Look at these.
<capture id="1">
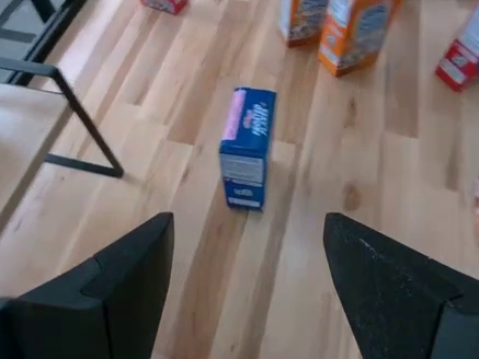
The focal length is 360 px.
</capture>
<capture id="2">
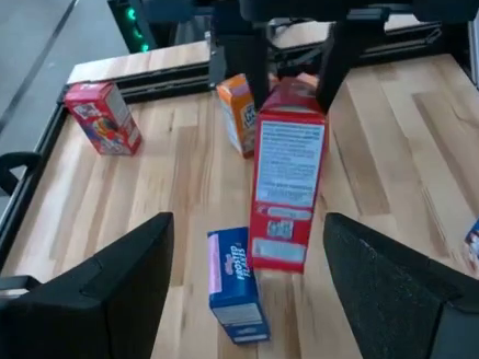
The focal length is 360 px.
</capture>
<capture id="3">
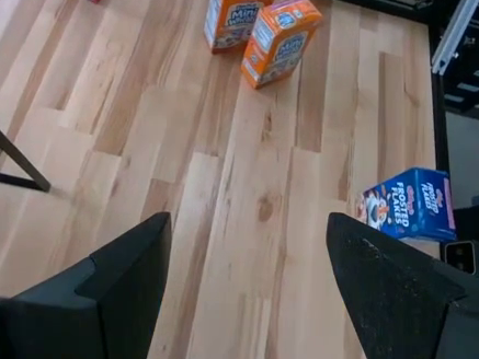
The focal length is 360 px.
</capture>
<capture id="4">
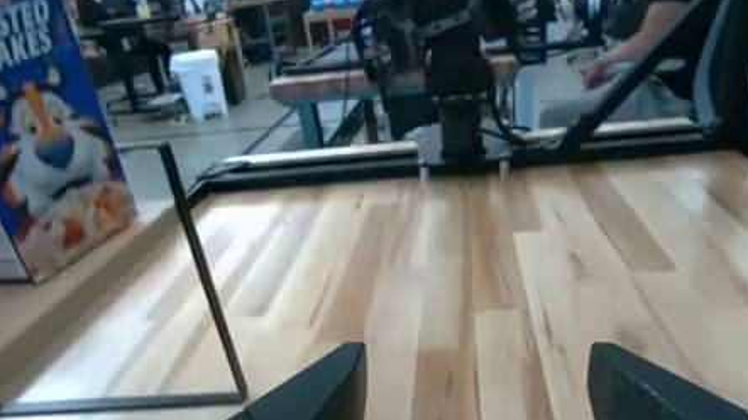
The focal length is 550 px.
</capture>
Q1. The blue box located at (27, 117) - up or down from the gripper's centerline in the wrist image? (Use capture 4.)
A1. up

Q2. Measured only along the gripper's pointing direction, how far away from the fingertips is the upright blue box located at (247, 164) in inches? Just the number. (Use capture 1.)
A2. 7.7

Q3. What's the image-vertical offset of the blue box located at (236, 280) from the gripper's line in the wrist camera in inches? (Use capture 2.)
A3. 5.3 down

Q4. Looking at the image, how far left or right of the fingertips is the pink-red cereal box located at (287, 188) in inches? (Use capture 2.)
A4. 1.2 to the right

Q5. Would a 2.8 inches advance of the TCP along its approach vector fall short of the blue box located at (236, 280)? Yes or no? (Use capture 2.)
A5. yes

